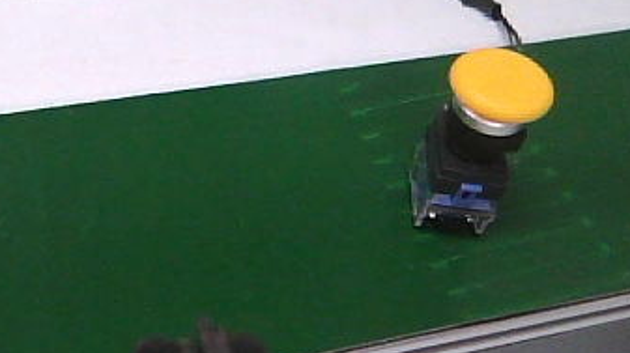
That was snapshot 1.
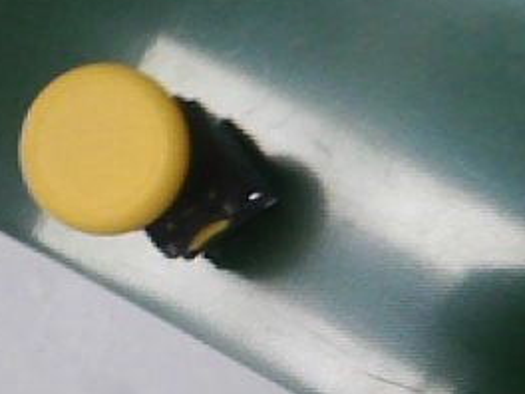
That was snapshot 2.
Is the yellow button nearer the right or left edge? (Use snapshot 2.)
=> Left.
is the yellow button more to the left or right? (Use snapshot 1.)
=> Right.
